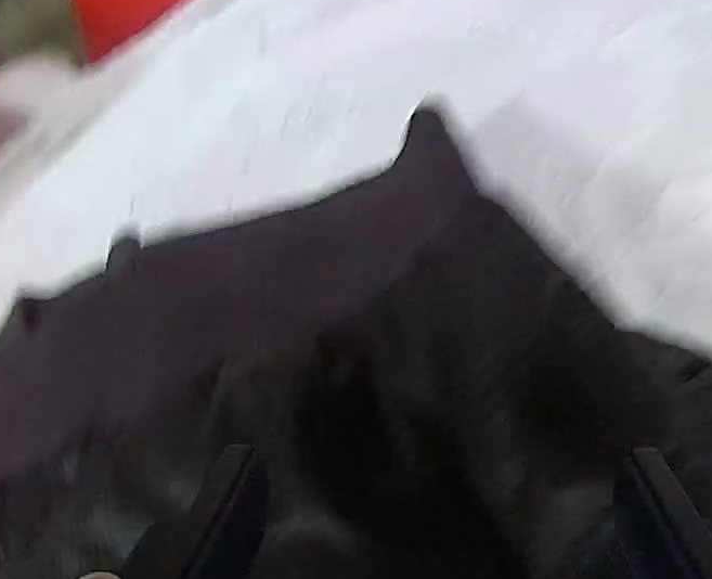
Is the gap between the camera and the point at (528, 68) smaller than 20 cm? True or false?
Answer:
false
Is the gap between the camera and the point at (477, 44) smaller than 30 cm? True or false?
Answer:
false
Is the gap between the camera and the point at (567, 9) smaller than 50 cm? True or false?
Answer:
true
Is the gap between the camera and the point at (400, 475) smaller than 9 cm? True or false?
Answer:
false
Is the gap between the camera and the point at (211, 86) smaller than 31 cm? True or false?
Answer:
false
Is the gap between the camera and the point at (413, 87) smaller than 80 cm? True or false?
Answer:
true
